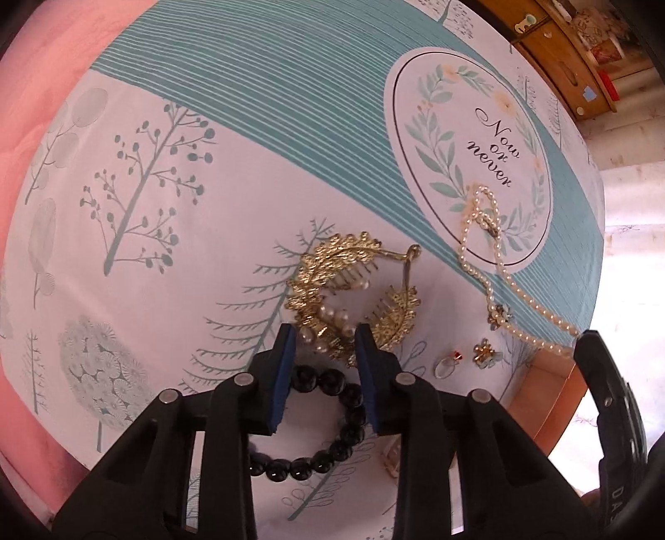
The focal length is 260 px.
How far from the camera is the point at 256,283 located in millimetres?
126

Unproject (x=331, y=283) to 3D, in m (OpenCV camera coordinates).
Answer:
(0.003, 0.011, 0.133)

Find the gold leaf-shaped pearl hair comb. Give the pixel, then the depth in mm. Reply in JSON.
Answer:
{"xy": [353, 291], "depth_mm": 136}

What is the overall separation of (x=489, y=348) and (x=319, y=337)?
134 millimetres

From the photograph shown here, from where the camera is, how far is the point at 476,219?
0.15m

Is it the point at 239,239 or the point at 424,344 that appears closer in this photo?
the point at 239,239

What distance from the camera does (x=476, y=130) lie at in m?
0.16

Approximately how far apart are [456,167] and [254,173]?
0.13 m

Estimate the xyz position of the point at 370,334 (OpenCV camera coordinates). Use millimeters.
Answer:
(19, 31, 106)

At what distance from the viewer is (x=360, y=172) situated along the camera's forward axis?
13.6 cm

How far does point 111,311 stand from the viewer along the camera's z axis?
0.11 m

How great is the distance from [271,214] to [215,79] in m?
0.10

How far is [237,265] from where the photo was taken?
124mm

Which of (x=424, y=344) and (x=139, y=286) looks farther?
(x=424, y=344)

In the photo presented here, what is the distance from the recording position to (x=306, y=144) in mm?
130

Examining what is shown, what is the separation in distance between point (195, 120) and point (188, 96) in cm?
2.1

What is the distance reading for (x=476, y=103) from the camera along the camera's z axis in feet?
0.52
